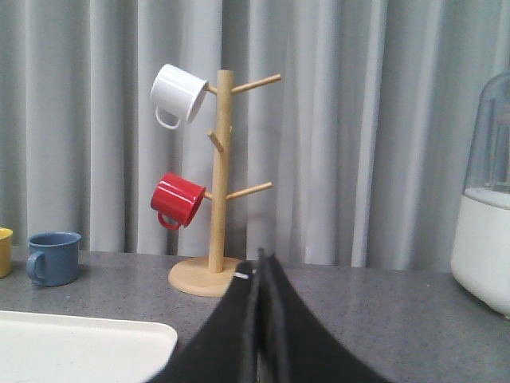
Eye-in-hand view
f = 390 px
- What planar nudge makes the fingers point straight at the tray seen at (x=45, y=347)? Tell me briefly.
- Go 23.8 centimeters to the left and 25.8 centimeters down.
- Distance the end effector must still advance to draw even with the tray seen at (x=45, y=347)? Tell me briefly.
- 25.1 centimeters in the pointing direction.
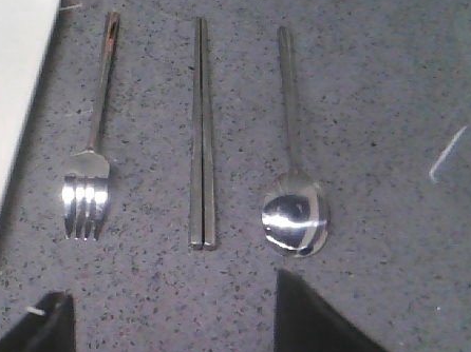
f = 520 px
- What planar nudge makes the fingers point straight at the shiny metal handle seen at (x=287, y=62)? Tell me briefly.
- Go 7.7 centimeters to the right and 2.4 centimeters up.
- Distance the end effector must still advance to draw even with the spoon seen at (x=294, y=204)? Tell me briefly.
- 17.3 centimeters in the pointing direction.
